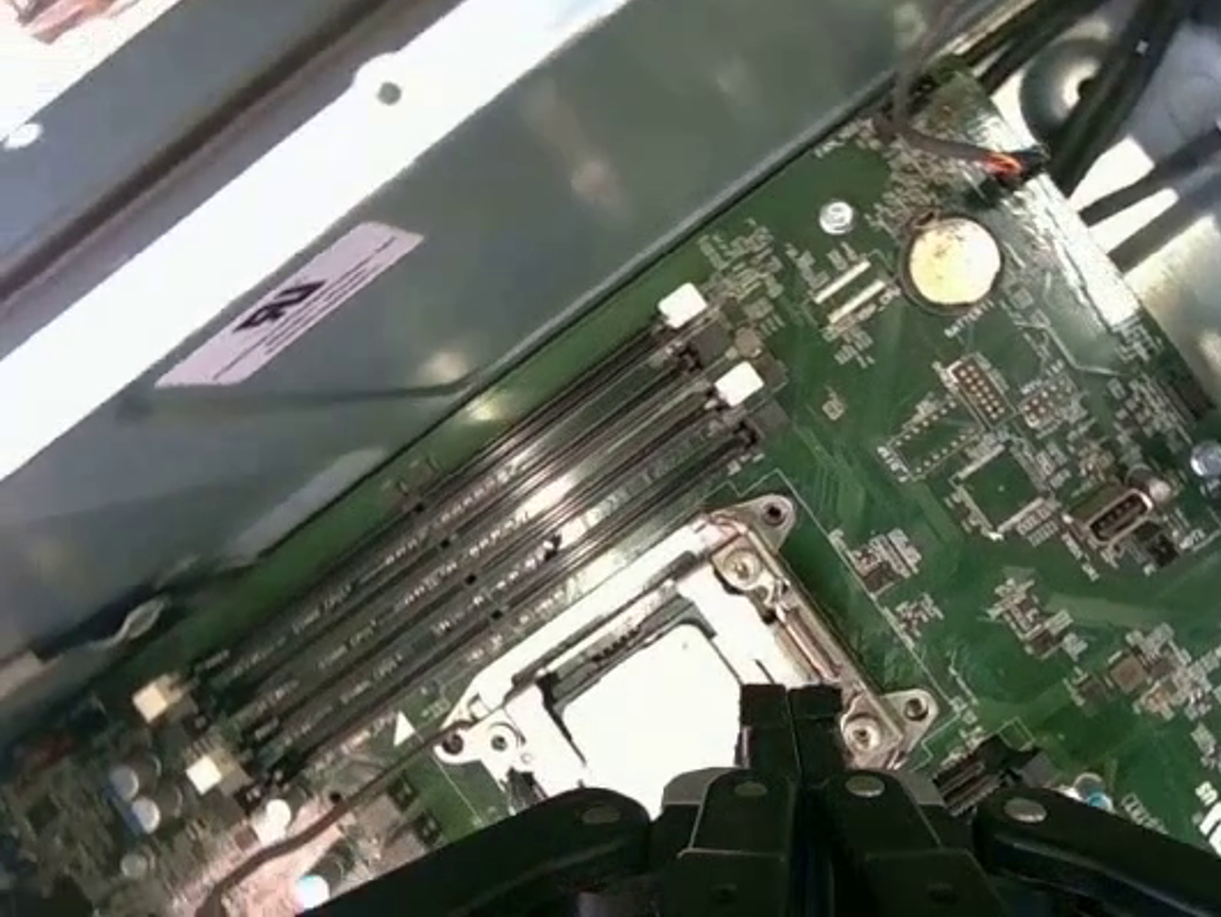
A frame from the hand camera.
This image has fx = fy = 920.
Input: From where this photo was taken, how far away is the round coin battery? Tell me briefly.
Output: Somewhere near 8.0 inches.
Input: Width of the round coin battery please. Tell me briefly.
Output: I'd say 0.9 inches.
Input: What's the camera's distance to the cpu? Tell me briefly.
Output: The camera is 8.1 inches from the cpu.
